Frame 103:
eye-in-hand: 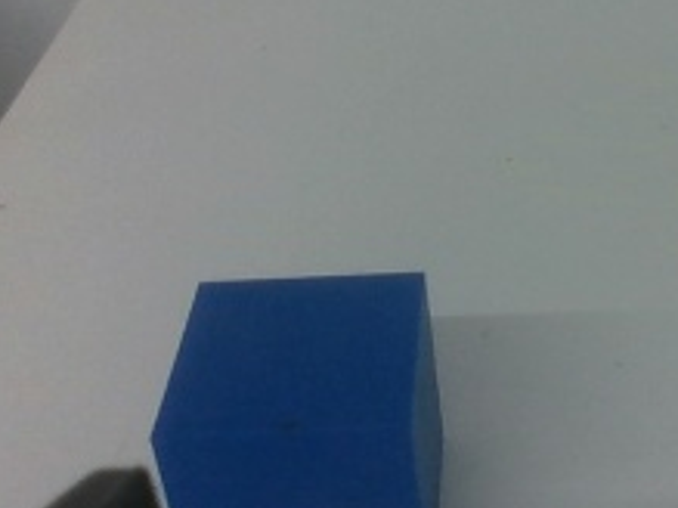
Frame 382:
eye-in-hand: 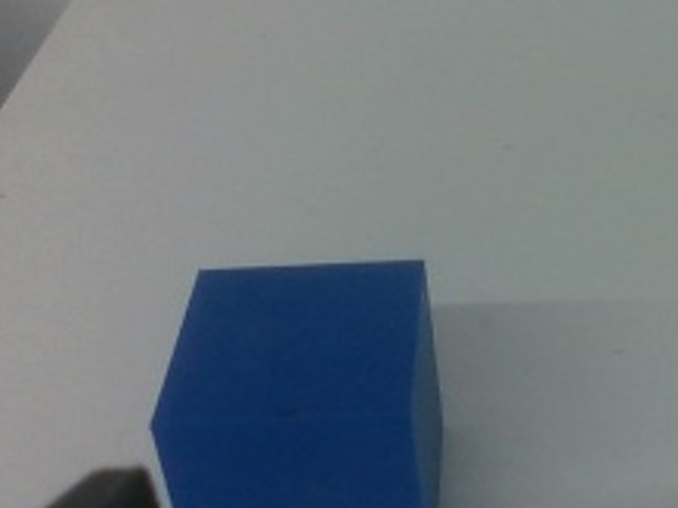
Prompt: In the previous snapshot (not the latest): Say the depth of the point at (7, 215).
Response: 45.0cm

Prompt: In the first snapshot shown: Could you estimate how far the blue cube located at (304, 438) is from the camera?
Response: 27.4cm

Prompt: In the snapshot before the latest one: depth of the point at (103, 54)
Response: 53.6cm

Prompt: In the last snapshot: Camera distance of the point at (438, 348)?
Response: 36.5cm

